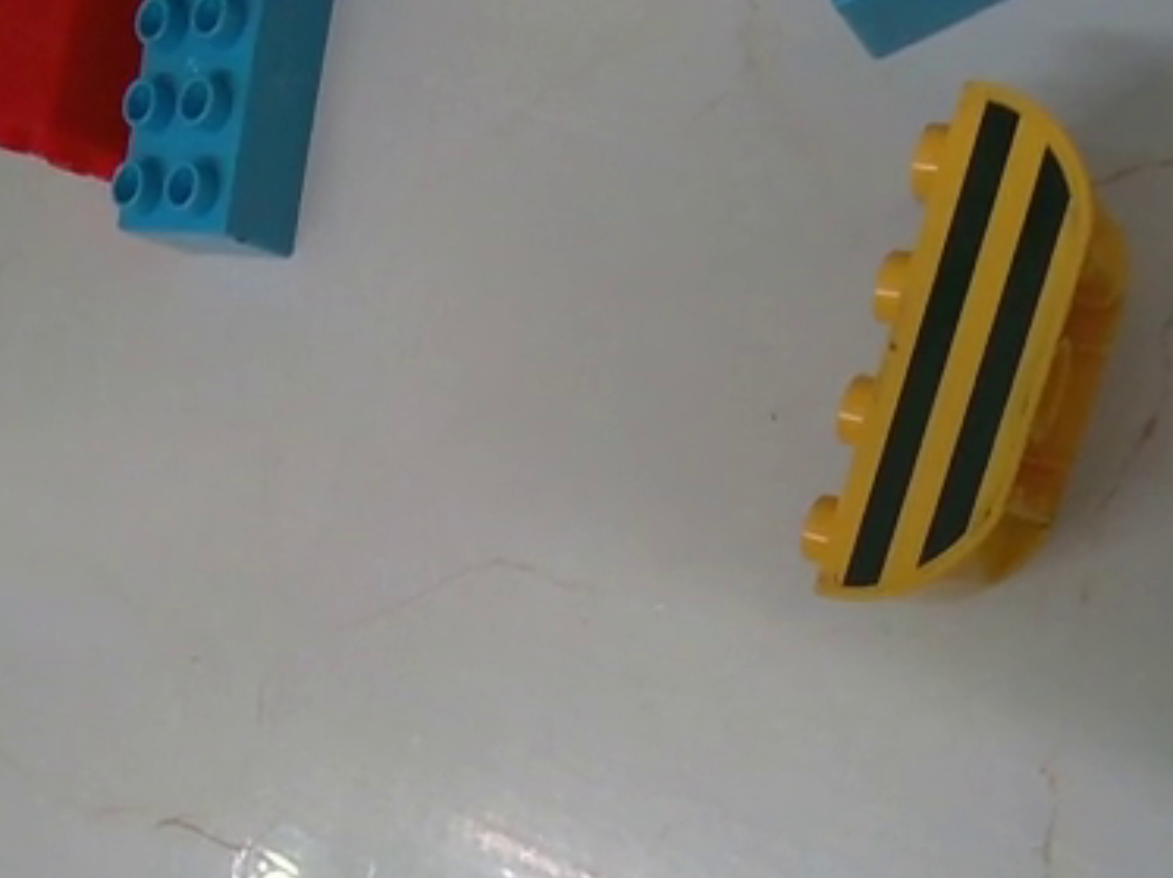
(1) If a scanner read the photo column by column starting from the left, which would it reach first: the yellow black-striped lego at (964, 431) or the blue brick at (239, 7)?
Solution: the blue brick
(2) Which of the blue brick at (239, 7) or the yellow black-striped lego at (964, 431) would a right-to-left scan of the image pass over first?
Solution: the yellow black-striped lego
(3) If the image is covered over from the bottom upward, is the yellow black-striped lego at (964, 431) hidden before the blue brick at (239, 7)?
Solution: yes
